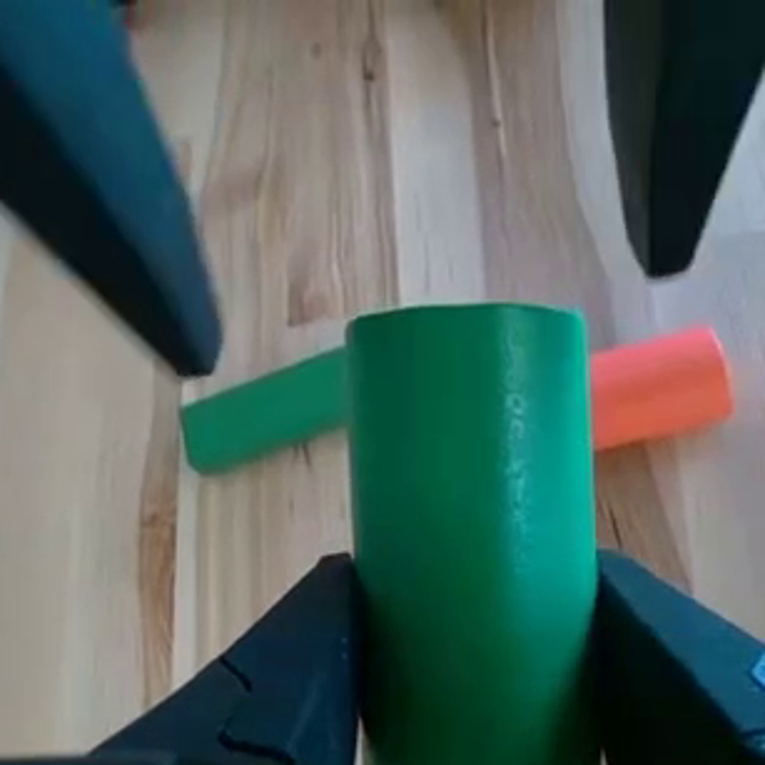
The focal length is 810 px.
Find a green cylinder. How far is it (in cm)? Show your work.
Position in the image: (467, 372)
Edges: (363, 584), (597, 575)
Apparent size = √((597 - 363)² + (584 - 575)²) = 234 px
Real size ≈ 2.7 cm
Distance from the camera = focal length · real size / apparent size = 810 · 2.7 / 234 = 9.3 cm
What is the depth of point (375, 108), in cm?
32.9
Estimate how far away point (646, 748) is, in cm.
7.9
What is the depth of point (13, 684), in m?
0.297
